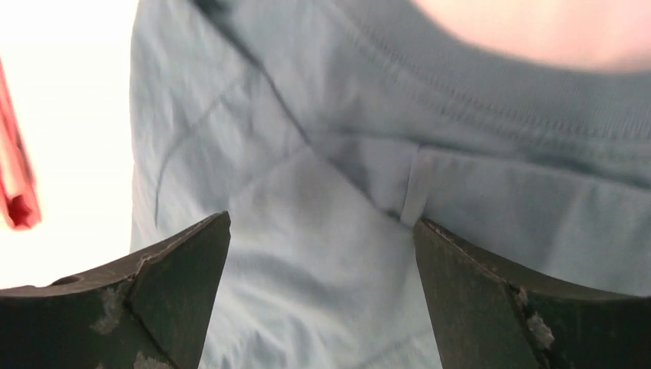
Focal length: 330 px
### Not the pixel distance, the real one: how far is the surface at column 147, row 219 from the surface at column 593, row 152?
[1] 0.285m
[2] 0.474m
1

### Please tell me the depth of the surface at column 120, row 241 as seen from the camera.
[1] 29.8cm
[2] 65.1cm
1

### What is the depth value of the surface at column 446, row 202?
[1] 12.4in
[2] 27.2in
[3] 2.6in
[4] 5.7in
4

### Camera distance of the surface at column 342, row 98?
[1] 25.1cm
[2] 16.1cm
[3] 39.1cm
2

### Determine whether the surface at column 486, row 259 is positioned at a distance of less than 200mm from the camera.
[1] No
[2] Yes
2

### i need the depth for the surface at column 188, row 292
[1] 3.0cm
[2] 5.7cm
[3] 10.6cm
3

